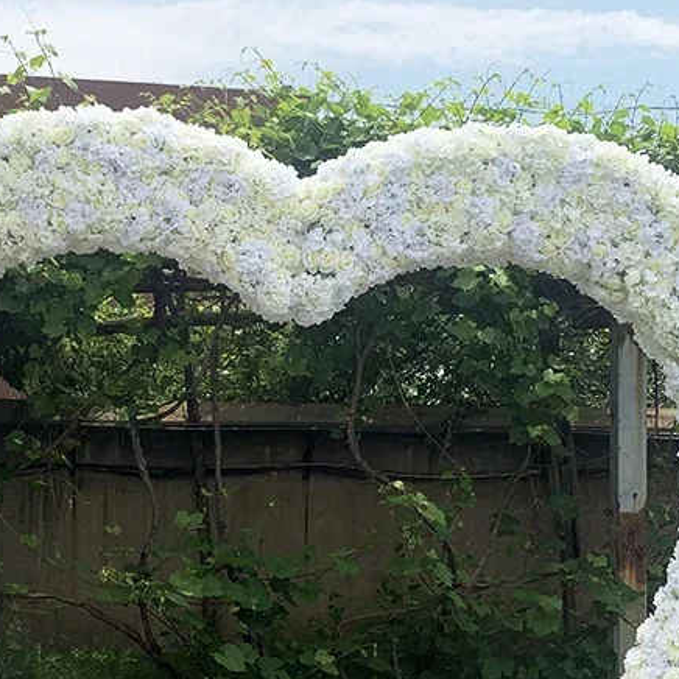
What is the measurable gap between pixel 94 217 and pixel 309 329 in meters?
2.12

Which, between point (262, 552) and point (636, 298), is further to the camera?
point (262, 552)

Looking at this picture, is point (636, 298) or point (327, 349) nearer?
point (636, 298)

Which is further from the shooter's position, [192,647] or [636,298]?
[192,647]

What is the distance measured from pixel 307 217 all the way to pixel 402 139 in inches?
15.7

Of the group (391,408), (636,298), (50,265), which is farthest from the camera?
(391,408)

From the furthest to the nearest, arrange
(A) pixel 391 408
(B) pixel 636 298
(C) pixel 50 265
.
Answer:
(A) pixel 391 408 > (C) pixel 50 265 > (B) pixel 636 298

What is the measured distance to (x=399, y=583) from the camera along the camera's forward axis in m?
5.99

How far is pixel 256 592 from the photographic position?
558 centimetres

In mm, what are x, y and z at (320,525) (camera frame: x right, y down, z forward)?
(-100, 961, 6255)

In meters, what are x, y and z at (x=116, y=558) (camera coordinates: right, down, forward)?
(-1.15, 1.12, 6.17)

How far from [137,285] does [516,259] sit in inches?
85.5

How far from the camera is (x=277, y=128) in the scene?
544 cm

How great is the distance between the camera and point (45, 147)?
3.79 meters

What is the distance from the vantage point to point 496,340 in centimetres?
541

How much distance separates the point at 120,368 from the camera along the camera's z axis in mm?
5955

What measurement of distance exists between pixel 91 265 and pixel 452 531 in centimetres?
216

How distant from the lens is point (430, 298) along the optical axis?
5.54 m

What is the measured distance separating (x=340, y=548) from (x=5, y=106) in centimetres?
271

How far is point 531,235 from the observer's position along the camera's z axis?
3876mm

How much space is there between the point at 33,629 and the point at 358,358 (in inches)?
87.0

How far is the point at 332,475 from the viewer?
20.5 feet

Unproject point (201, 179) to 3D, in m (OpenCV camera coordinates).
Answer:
(-0.43, -0.49, 3.79)
